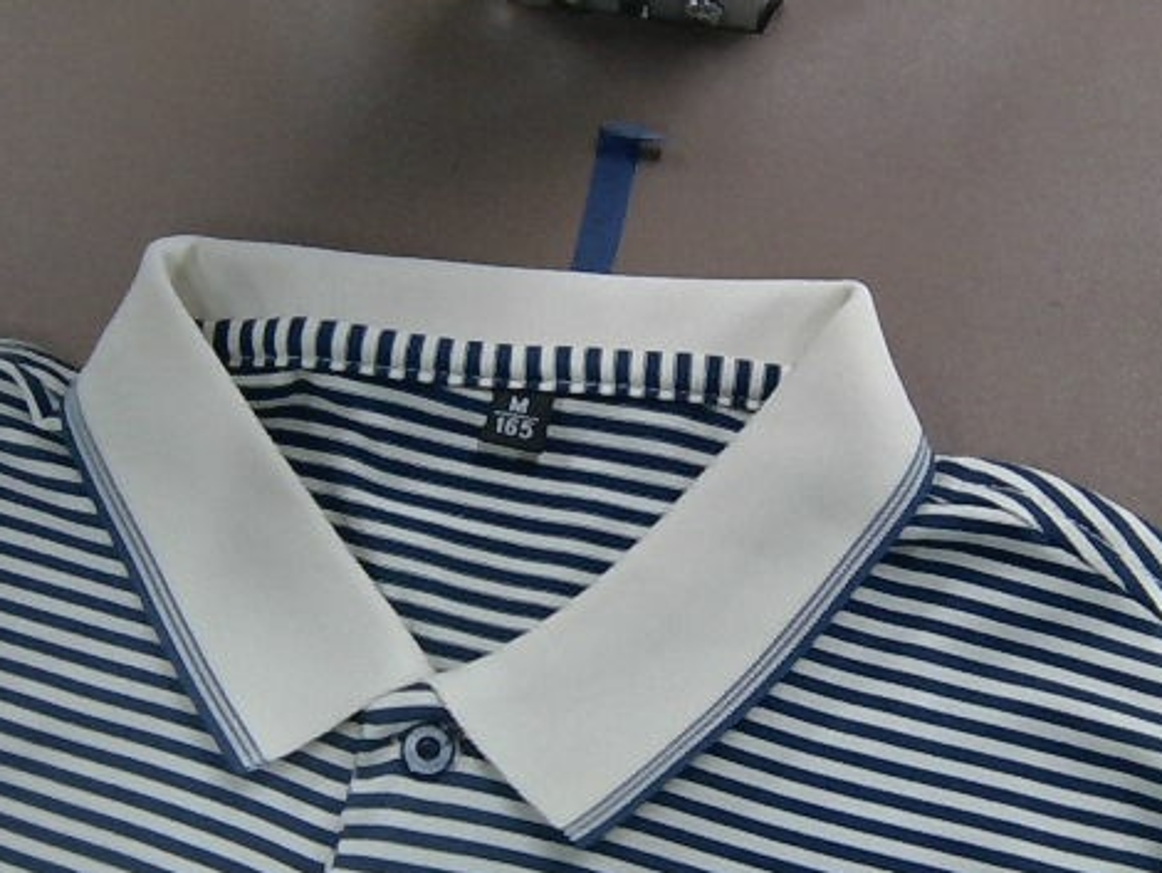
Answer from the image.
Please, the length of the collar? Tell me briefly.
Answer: Around 6.5 inches long.
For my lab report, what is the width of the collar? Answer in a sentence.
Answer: I'd say 4.2 inches.
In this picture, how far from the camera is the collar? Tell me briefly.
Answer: Somewhere near 9.3 inches.
